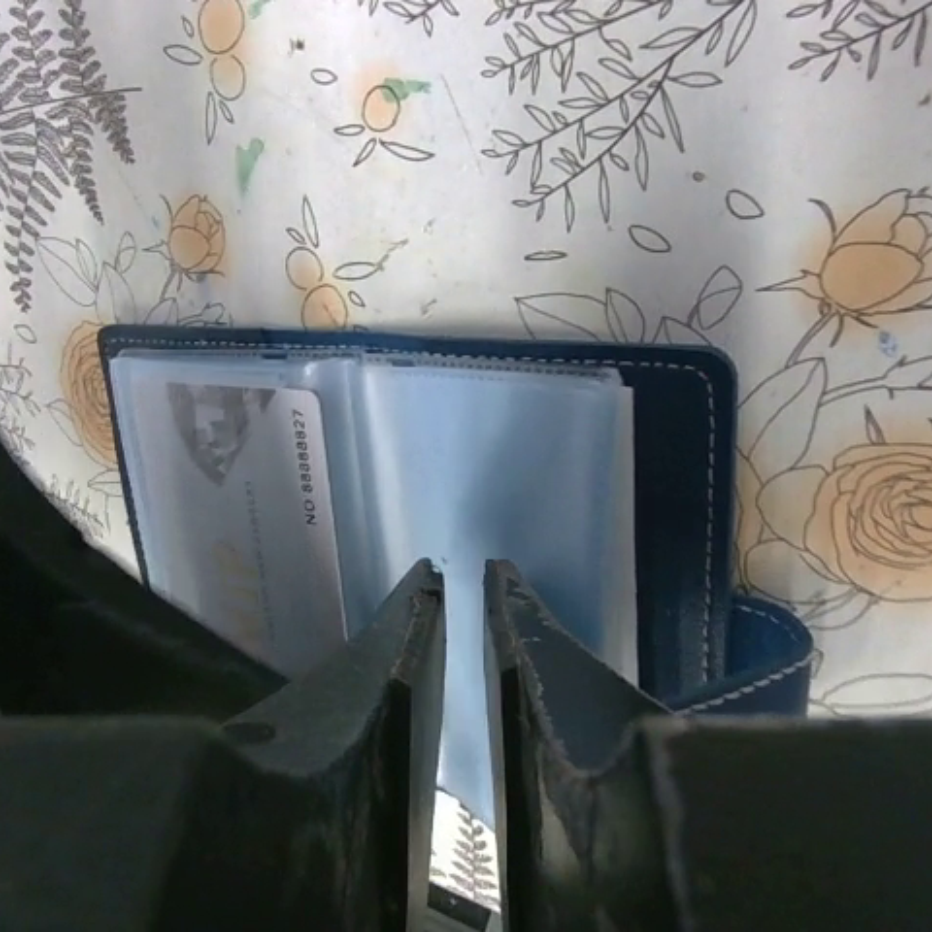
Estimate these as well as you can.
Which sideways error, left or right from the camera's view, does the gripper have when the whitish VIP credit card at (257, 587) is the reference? Right
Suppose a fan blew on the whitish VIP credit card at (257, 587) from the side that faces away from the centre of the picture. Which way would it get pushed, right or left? Right
